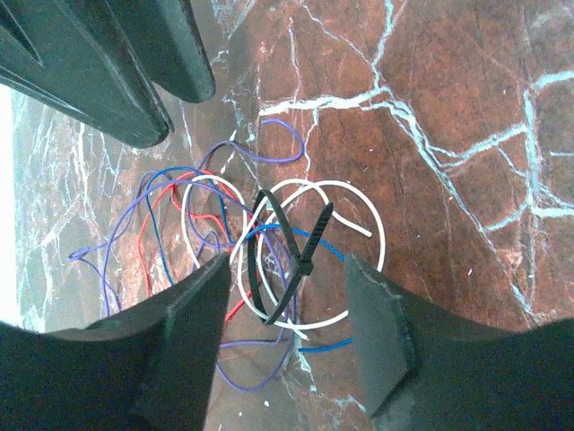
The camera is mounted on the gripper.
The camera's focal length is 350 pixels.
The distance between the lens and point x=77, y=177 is 15.5 inches.
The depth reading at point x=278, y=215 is 7.4 inches.
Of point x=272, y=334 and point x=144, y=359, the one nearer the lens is point x=144, y=359.
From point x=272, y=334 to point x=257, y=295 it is 0.9 inches.
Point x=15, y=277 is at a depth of 20.8 inches.
